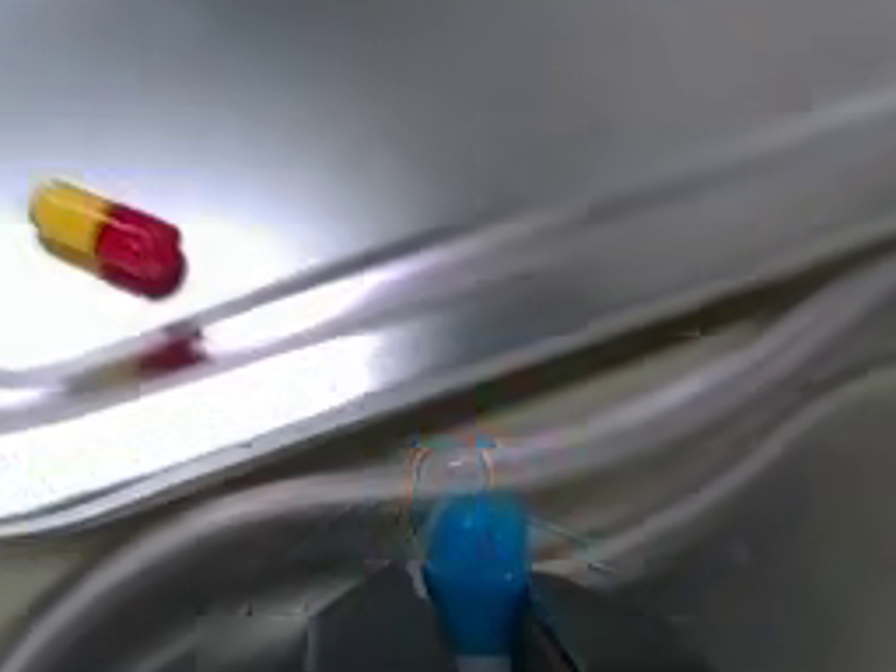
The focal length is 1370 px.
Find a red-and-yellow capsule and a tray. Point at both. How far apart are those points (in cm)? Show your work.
Red-and-yellow capsule: at (96, 232), depth ≈ 17.2 cm
Tray: at (498, 50), depth ≈ 19.0 cm
Gap across the image ≈ 6.1 cm
Depth gap = 19.0 - 17.2 = 1.8 cm
Total distance = √(gap across the image² + depth gap²) = √(6.1² + 1.8²) = 6.4 cm
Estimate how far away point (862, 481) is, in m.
0.164
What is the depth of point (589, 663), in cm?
8.1
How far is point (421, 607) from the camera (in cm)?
8.9
